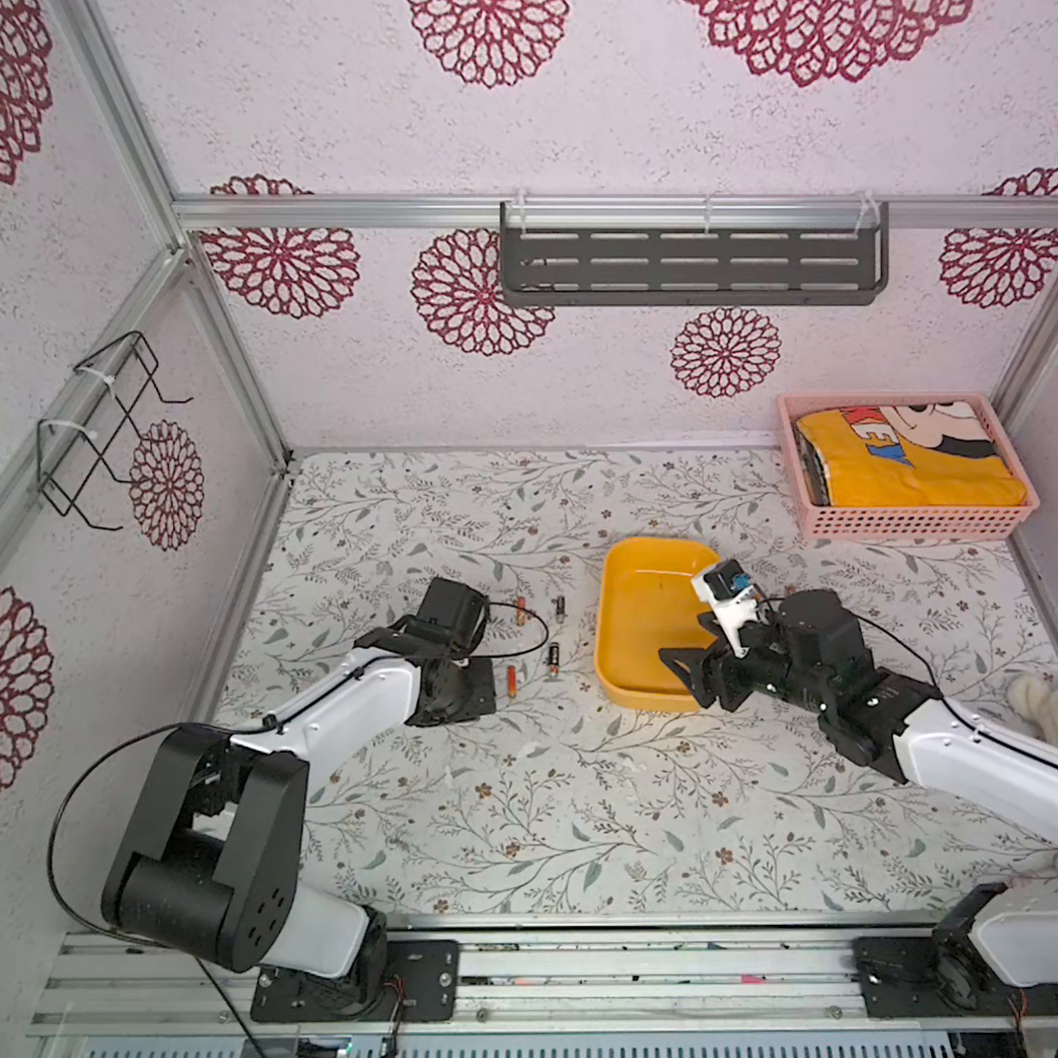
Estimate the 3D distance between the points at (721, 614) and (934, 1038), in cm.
46.1
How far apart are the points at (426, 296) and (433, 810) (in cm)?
68.9
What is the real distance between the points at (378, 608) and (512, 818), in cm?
35.9
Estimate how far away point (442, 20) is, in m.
0.80
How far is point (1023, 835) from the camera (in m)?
0.85
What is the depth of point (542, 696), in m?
0.97
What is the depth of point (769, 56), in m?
0.83
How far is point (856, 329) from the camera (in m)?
1.13
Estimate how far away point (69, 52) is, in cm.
78.6
